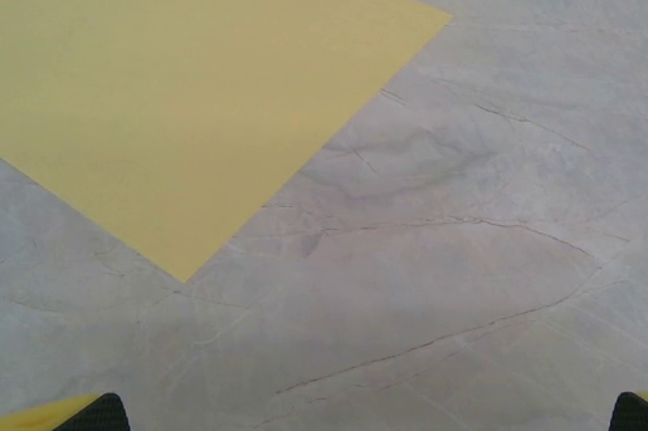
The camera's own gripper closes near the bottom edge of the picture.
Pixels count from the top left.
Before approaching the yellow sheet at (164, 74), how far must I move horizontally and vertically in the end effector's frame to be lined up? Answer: 9.0 centimetres to the left; 4.0 centimetres up
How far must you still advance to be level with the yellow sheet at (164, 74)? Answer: approximately 16.2 centimetres
